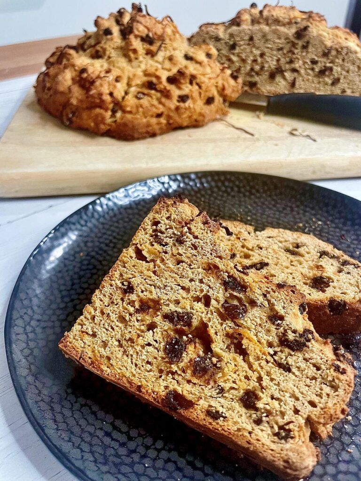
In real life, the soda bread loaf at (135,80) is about 17.5 cm long.
